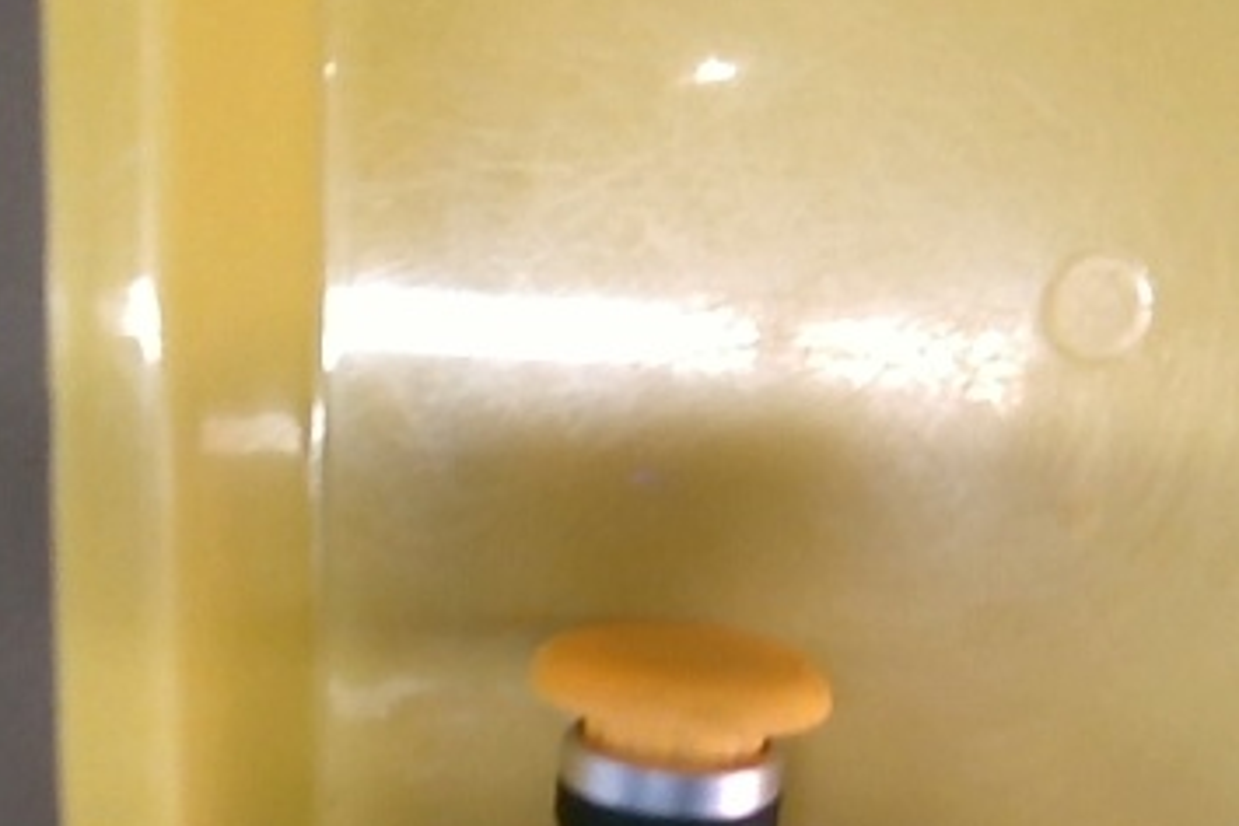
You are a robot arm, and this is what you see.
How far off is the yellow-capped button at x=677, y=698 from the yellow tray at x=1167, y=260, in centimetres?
9.2 cm.
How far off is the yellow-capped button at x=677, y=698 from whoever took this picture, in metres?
0.171 m.
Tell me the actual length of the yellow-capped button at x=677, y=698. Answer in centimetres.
3.9 cm.
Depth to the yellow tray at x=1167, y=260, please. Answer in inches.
7.4 in.
